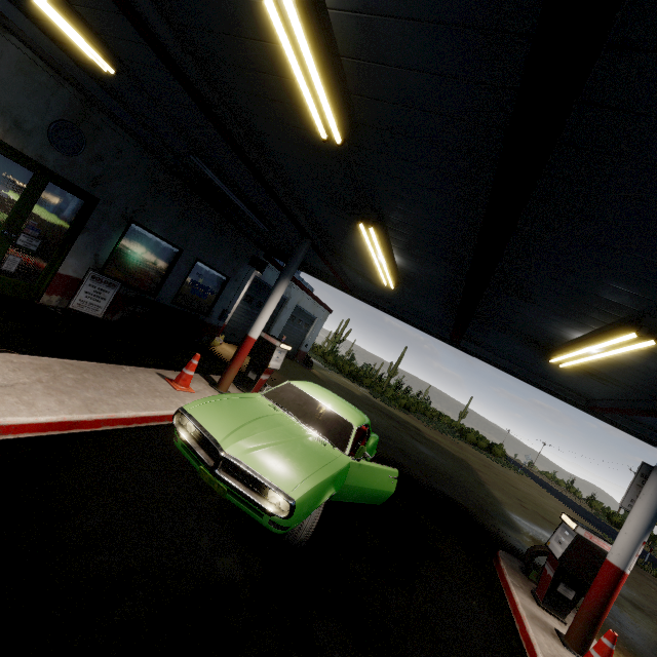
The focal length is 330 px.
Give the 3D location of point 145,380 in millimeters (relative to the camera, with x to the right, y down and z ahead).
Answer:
(-3151, 891, 5648)

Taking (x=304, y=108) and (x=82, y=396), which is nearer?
(x=304, y=108)

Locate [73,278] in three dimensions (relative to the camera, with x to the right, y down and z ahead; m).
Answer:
(-5.64, -1.10, 7.27)

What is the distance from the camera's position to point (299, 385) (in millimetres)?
5789

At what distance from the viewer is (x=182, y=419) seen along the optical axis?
13.0ft

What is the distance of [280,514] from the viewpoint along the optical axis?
3.31 m

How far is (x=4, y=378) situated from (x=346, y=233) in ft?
17.5

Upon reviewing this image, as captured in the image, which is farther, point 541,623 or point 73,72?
point 73,72

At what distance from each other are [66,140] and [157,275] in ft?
11.9

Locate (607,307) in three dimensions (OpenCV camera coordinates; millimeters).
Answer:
(3248, -245, 3828)

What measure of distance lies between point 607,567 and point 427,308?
220 inches

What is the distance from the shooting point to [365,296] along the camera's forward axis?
1068 cm

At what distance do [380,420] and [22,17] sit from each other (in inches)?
710

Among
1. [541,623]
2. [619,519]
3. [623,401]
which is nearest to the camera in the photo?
[541,623]

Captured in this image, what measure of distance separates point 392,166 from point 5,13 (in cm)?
611

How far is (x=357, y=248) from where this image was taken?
684cm

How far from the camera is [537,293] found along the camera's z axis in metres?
4.42

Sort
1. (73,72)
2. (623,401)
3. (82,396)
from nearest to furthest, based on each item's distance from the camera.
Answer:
(82,396), (73,72), (623,401)

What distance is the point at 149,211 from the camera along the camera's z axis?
8.00 meters

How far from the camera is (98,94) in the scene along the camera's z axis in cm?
599

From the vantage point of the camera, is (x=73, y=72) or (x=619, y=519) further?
(x=619, y=519)

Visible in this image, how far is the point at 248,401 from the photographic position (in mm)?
4863

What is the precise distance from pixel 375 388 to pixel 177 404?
40115mm
